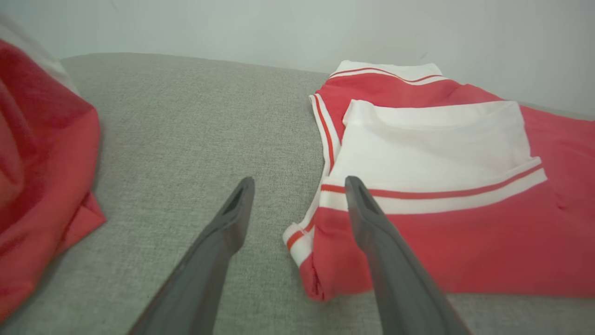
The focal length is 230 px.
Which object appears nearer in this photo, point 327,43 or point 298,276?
point 298,276

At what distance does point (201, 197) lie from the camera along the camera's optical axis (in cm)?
13.9

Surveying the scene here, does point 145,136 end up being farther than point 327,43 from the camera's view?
No

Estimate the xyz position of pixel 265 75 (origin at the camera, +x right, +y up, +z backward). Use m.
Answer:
(-0.037, 0.124, -0.268)

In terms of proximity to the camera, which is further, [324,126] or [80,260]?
[324,126]

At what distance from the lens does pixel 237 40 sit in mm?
411

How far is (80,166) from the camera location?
129 millimetres

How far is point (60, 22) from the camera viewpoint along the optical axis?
0.381 m

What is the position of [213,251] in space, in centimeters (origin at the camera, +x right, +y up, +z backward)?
(-2.6, -2.3, -7.0)

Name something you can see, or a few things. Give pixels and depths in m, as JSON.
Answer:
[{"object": "red cloth", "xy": [464, 232], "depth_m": 0.138}]

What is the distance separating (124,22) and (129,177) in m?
0.424

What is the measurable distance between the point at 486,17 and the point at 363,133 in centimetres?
41.8

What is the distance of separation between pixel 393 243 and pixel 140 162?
6.48 inches

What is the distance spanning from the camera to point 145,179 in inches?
5.66

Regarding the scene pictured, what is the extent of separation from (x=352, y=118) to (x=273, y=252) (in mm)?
132

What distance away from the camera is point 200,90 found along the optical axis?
22.5 centimetres

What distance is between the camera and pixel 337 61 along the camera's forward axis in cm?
43.6

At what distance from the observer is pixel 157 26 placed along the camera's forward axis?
39.4cm
